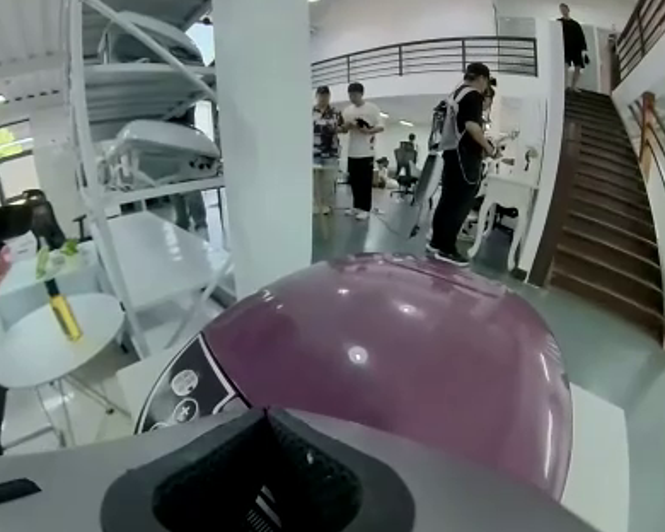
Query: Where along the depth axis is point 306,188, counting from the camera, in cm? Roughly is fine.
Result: Approx. 92 cm.
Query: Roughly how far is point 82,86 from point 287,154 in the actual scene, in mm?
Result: Approx. 667 mm.
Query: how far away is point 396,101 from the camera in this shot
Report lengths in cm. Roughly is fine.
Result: Approx. 596 cm.
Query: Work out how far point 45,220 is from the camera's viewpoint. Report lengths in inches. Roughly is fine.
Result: Approx. 55 in.
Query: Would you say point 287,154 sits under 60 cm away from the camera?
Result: No.
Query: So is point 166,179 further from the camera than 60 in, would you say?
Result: No.
